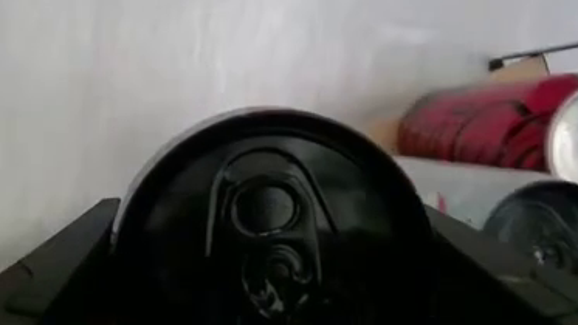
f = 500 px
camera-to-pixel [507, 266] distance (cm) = 8.9
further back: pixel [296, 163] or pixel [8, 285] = pixel [296, 163]
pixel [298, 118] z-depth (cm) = 9.2
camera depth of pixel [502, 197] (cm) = 18.6
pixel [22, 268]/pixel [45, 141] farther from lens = pixel [45, 141]
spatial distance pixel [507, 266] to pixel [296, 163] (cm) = 3.8
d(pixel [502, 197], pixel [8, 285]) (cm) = 16.4
